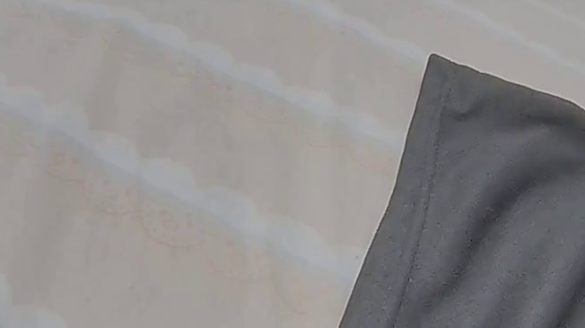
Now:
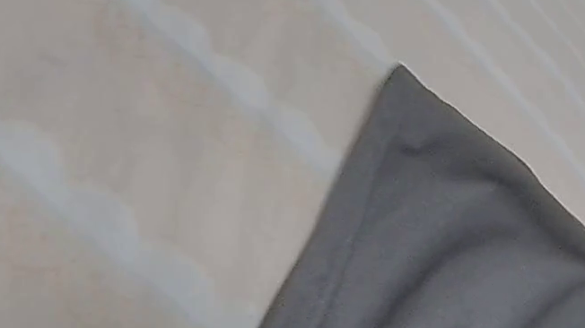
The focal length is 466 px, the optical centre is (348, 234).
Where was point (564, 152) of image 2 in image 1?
out of view
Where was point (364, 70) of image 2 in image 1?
[408, 69]
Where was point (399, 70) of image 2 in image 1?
[433, 58]
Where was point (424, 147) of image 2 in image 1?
[473, 109]
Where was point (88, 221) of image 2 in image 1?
[218, 210]
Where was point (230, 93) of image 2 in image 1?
[304, 110]
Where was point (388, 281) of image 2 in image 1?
[468, 216]
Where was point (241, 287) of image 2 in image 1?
[344, 237]
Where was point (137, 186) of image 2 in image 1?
[250, 182]
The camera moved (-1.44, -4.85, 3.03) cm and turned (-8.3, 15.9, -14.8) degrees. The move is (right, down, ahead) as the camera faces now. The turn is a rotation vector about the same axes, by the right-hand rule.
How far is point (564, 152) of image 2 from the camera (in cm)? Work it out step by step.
Same point in image 1: out of view, so can't triangulate
Depth ≈ 30.4 cm
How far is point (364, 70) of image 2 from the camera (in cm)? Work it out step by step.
Same point in image 1: (408, 69)
Lens distortion: too large to triangulate
Depth ≈ 21.5 cm
